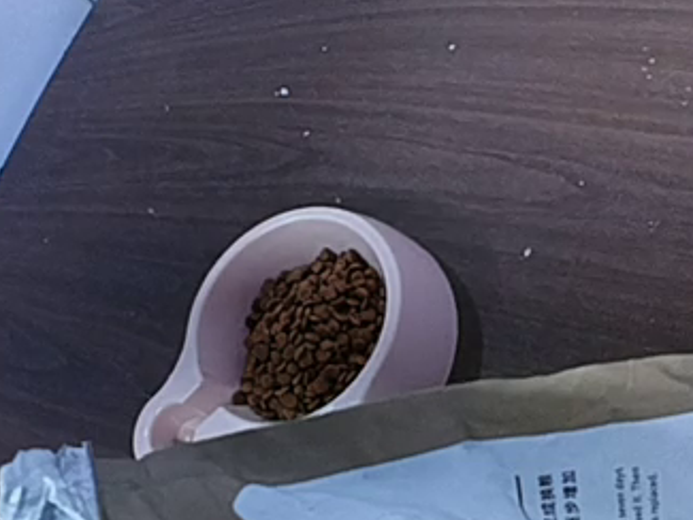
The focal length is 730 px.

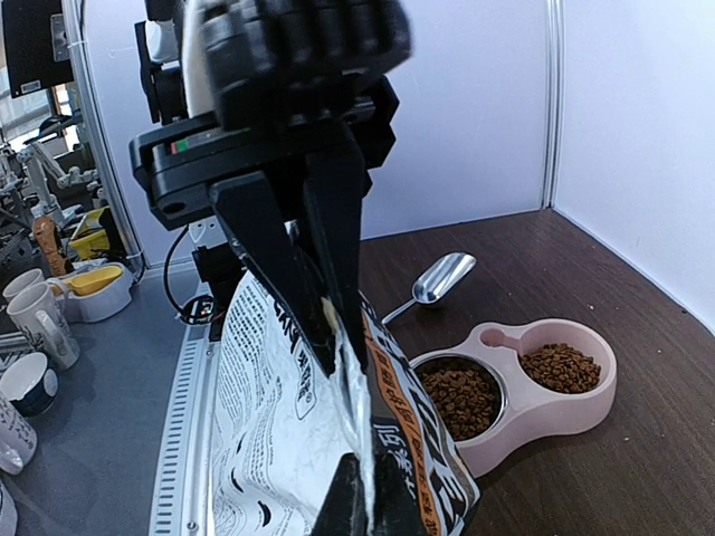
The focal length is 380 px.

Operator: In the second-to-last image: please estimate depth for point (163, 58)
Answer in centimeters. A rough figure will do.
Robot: 67
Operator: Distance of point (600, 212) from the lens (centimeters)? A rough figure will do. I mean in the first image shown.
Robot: 40
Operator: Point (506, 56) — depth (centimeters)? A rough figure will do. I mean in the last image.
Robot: 72
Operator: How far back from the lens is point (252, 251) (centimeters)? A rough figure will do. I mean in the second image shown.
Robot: 12
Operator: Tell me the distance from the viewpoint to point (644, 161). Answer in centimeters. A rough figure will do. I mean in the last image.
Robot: 57
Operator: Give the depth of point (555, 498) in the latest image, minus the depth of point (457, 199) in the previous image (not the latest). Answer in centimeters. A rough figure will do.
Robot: -15
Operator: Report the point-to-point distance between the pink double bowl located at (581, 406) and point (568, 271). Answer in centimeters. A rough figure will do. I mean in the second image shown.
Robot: 35
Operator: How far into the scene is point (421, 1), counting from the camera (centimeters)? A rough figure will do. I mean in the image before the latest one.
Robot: 54
